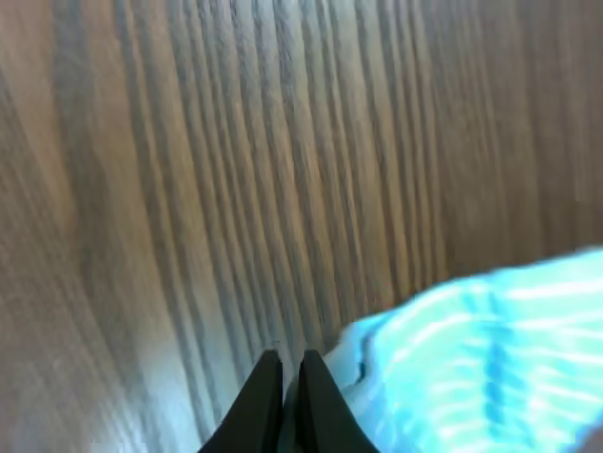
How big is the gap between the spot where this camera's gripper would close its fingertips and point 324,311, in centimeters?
7.7

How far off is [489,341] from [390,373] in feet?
0.139

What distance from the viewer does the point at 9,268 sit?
0.536 ft

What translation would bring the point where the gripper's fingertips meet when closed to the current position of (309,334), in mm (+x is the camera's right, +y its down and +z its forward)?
(6, 12, 78)

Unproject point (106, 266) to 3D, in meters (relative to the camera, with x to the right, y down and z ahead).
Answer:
(-0.080, 0.016, 0.164)

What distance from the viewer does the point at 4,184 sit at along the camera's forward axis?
15.5cm

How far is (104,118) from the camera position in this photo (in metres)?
0.149

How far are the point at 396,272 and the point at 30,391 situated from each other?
0.169m

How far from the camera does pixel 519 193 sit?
0.524 feet

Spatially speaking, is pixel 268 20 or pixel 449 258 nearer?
pixel 268 20

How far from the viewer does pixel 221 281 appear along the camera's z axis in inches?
6.56

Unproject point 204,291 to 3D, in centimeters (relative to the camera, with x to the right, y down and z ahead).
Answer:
(-4.0, 2.7, 16.8)

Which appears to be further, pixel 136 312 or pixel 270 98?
pixel 136 312

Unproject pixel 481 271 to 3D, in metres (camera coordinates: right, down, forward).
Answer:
(0.074, 0.018, 0.168)

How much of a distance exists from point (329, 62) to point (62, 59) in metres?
0.096

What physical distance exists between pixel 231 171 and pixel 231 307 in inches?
2.22

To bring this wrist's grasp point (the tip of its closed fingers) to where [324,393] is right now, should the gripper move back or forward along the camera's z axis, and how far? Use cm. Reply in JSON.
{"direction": "back", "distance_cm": 2.3}

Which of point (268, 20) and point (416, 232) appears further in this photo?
point (416, 232)

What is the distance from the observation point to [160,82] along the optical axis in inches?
5.77

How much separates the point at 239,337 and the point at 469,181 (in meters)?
0.113

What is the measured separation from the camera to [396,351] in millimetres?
164

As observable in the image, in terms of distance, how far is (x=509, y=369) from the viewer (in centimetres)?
16.8

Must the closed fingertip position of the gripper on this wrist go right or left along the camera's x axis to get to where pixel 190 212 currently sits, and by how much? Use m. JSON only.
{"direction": "left", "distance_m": 0.041}

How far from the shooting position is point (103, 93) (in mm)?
147

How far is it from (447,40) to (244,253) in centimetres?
10.9
